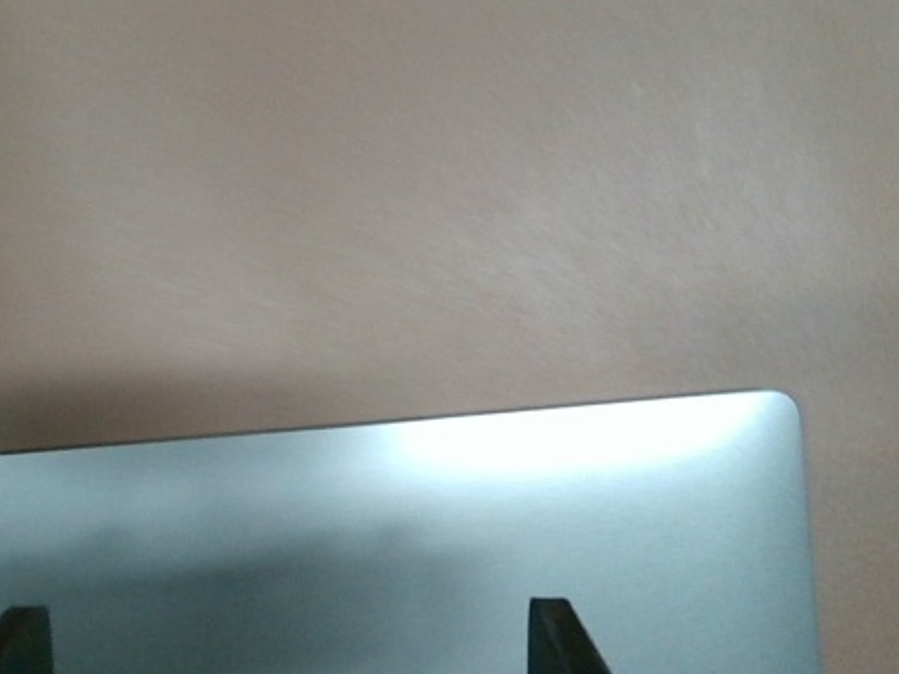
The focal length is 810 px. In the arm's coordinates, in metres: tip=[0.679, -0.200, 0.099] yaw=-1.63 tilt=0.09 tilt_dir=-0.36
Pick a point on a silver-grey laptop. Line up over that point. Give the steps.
Silver-grey laptop: at (261, 595)
Spot straight below the gripper: (306, 502)
Gap right in the image ≈ -0.015 m
Gap up in the image ≈ -0.030 m
Image right, in the arm's axes = (cos(yaw), sin(yaw)) = (cos(-1.63), sin(-1.63)) = (-0.059, -0.998)
Image up, in the arm's axes = (-sin(yaw), cos(yaw)) = (0.998, -0.059)
Move = gap right * image right + gap up * image up = -0.015 * (-0.059, -0.998) + (-0.030) * (0.998, -0.059) = (-0.029, 0.017) m
Goal = tip + move = (0.679, -0.200) + (-0.029, 0.017) = (0.650, -0.183) m
Distance to move = sqrt((-0.029)^2 + 0.017^2) = 0.034 m
Lined up before moving (within 0.02 m)? 0.034 >= 0.02, so no
